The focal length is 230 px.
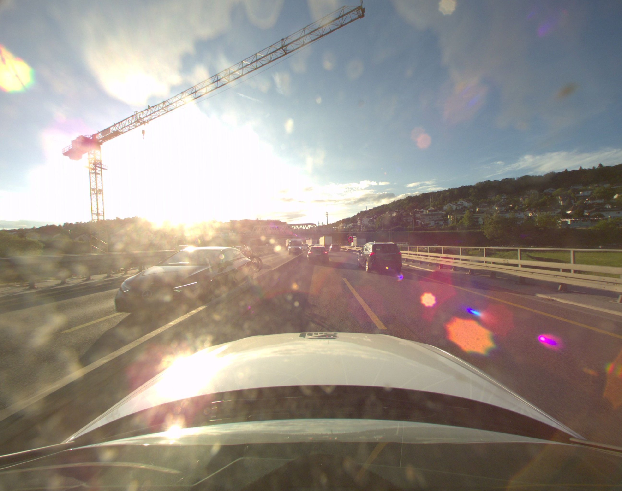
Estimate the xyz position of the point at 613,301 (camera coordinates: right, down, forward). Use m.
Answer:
(7.06, 1.34, 5.52)

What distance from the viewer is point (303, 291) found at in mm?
7700

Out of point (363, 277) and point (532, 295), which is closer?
point (532, 295)

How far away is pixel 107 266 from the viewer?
11.0 metres

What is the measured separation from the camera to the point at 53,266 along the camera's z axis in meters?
8.76

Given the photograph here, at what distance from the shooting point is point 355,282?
30.6 ft

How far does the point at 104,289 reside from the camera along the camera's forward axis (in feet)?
28.1

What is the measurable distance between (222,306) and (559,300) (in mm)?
8262

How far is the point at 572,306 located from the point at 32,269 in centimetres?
1617

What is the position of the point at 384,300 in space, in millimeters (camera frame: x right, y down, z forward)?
(1886, 1514, 6368)

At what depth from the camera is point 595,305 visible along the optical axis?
5319 millimetres

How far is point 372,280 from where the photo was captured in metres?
9.69

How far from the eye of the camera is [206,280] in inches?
232

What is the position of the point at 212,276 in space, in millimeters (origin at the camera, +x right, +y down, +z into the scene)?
(-2588, 807, 5886)

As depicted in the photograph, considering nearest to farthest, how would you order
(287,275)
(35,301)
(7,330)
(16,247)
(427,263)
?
(7,330) → (35,301) → (287,275) → (427,263) → (16,247)

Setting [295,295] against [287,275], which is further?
[287,275]

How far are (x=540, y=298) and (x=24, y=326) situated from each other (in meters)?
11.8

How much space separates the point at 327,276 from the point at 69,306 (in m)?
8.60

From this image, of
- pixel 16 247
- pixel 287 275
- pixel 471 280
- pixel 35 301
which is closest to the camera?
pixel 35 301

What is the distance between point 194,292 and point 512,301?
8.05m

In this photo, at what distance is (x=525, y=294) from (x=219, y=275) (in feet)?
28.9

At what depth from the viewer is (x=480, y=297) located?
21.4ft

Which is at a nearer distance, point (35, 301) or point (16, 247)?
point (35, 301)
